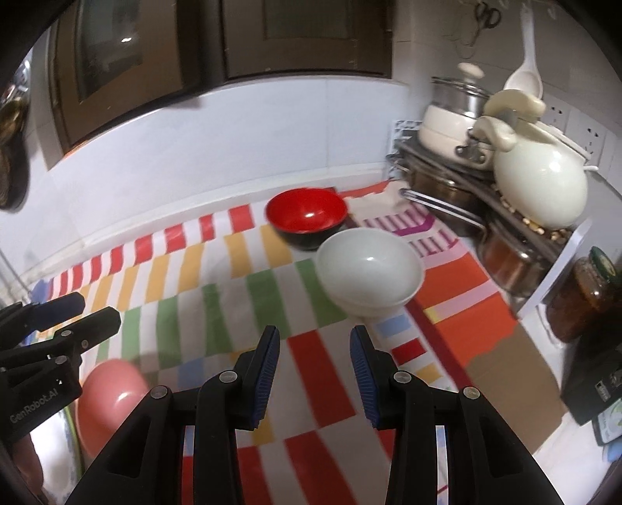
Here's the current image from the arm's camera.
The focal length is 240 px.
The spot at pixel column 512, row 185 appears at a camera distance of 21 cm.
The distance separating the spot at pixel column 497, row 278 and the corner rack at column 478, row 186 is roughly 15 cm.
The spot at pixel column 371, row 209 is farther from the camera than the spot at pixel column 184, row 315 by 16 cm.
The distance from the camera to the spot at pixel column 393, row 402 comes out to 7 cm.
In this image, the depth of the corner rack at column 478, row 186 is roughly 28 cm.
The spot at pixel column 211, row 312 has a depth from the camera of 29 cm.
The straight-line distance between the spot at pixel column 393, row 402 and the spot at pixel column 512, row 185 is 30 cm.
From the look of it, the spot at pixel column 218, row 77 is 31 cm from the camera.
